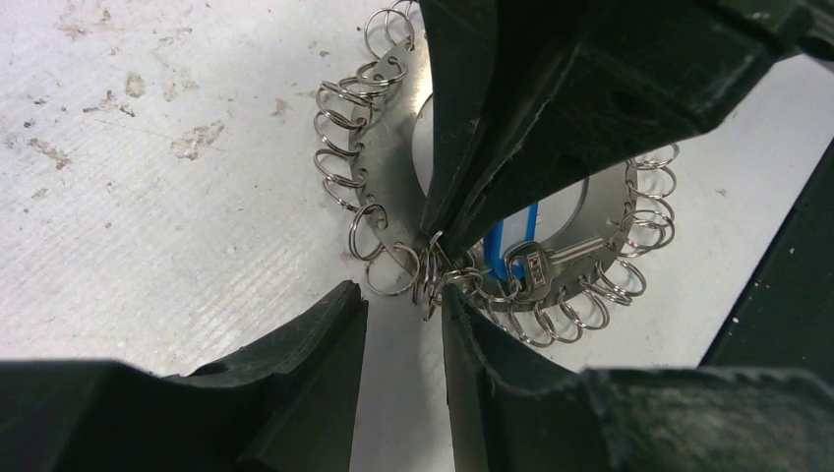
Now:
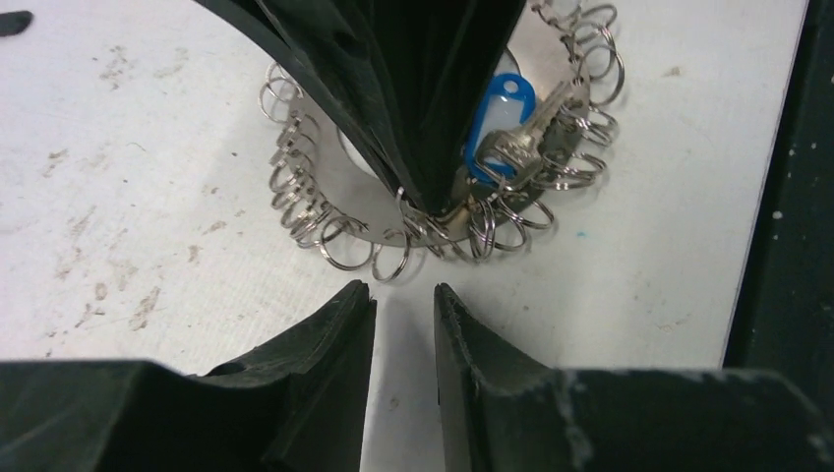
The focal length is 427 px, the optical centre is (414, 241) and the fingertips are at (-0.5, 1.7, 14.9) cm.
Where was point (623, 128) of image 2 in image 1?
[677, 224]
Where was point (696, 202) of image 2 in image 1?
[701, 289]
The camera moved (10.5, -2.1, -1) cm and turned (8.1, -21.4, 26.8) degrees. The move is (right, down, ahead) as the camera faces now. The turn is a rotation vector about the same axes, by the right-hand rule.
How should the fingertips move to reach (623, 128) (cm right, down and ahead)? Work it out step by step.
Same point in image 1: (677, 224)
Lens distortion: small
Corrected for the turn = (677, 224) rotated by (-8.1, 21.4, -26.8) degrees = (922, 82)
Shift in x = 922 - 623 = 299 px
Pixels from centre = 922 - 414 = 508 px
Depth = (focal length * move right - pixels from centre * move ahead) / shift = (427 * 10.5 - 508 * (-1)) / 299 = (4483.5 - (-508)) / 299 = 4991.5 / 299 = 16.7 cm
Right of the camera = (x - centre x) * depth / focal length = (623 - 414) * 16.7 / 427 = 8.2 cm
Down from the camera = (y - centre y) * depth / focal length = (128 - 241) * 16.7 / 427 = -4.4 cm
From the fingertips = (right, down, depth) - fingertips = (8.2, -4.4, 16.7) - (-0.5, 1.7, 14.9) = (8.7, -6.1, 1.8) cm
Between the fingers? no
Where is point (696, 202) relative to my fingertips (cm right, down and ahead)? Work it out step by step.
Same point in image 1: (701, 289)
Lens distortion: small
Corrected for the turn = (701, 289) rotated by (-8.1, 21.4, -26.8) degrees = (1028, 138)
Shift in x = 1028 - 696 = 332 px
Pixels from centre = 1028 - 414 = 614 px
Depth = (focal length * move right - pixels from centre * move ahead) / shift = (427 * 10.5 - 614 * (-1)) / 332 = (4483.5 - (-614)) / 332 = 5097.5 / 332 = 15.4 cm
Right of the camera = (x - centre x) * depth / focal length = (696 - 414) * 15.4 / 427 = 10.2 cm
Down from the camera = (y - centre y) * depth / focal length = (202 - 241) * 15.4 / 427 = -1.4 cm
From the fingertips = (right, down, depth) - fingertips = (10.2, -1.4, 15.4) - (-0.5, 1.7, 14.9) = (10.7, -3.1, 0.5) cm
Between the fingers? no
